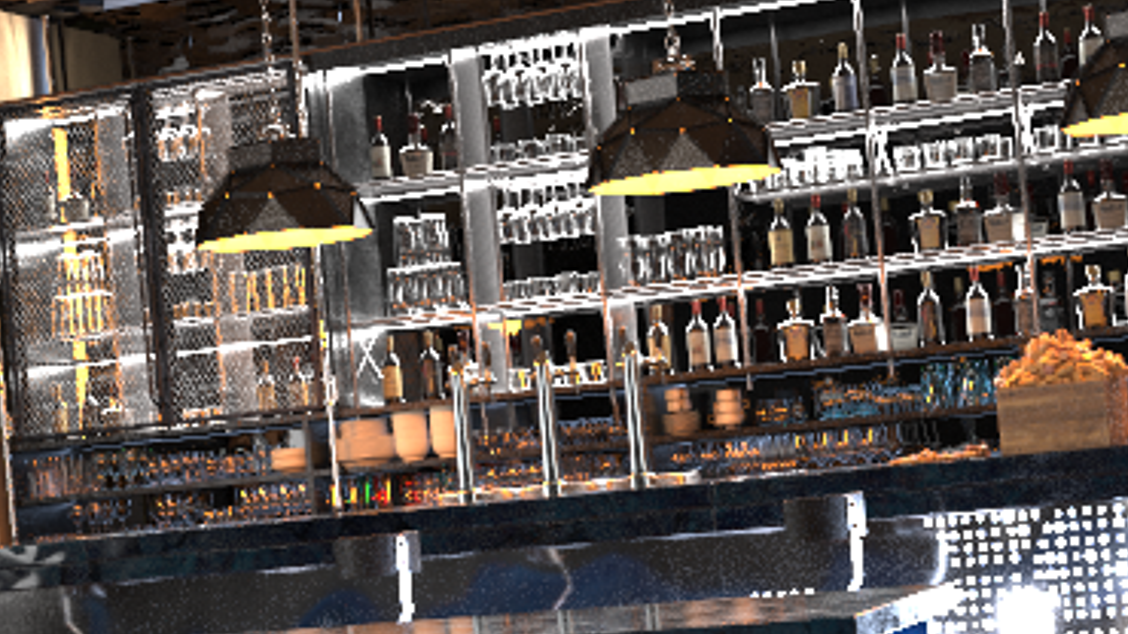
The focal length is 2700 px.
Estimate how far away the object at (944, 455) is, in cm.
753.1
